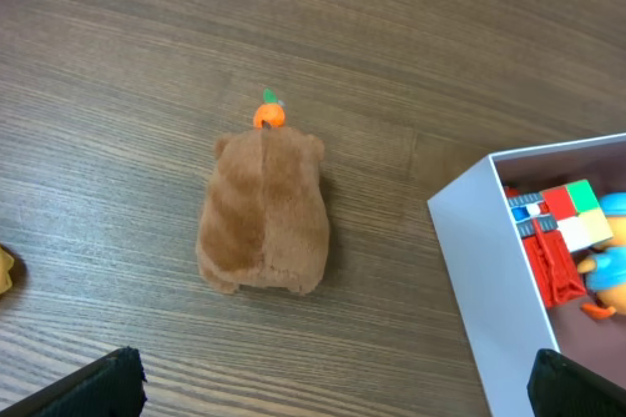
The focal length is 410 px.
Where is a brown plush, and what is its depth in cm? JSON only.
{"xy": [264, 226], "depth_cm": 21.6}
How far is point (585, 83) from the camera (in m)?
0.419
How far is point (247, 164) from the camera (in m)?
0.222
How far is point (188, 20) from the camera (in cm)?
33.7
